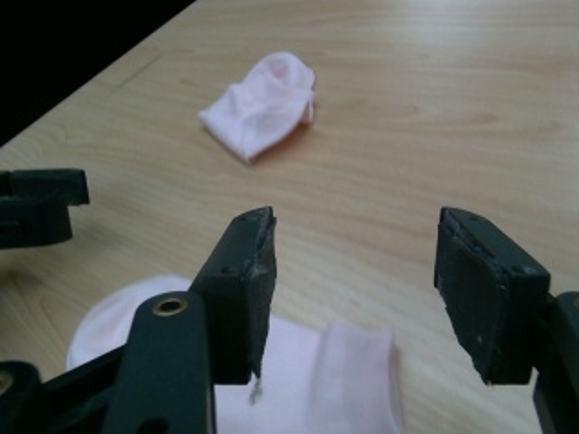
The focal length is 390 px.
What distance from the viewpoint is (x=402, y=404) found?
5.79 inches

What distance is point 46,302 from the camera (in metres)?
0.259

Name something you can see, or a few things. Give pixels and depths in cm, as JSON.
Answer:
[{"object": "flat sock", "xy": [332, 380], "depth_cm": 16.3}]

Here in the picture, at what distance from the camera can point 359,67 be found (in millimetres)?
313

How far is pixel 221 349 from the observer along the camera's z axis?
0.245 ft

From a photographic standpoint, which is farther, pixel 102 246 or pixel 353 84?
pixel 353 84

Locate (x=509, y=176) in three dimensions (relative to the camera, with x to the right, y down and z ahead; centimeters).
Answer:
(11.5, -2.1, 19.5)

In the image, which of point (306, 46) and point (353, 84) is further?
point (306, 46)

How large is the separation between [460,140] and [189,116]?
233mm

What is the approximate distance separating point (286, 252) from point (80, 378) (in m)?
0.155

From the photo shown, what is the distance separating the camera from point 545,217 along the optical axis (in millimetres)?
173

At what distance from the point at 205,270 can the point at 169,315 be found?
1.0cm

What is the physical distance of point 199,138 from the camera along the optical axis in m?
0.324

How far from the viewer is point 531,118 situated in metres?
0.215

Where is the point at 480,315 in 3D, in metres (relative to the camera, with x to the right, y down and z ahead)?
(0.037, 0.019, 0.074)

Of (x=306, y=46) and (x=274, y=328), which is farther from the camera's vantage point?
(x=306, y=46)

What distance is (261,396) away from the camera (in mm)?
169

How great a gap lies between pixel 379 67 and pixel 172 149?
0.178 m
